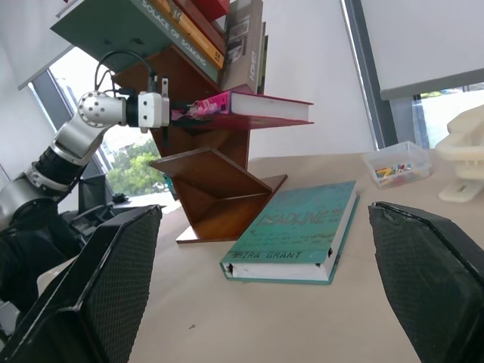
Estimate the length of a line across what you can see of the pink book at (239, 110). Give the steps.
Actual size ≈ 19.6 cm
Opposite edges: (189, 110), (308, 110)
Size in the image = 308 - 189 = 119 px
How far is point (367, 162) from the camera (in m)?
0.57
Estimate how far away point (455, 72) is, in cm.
69.7
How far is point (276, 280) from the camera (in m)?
0.41
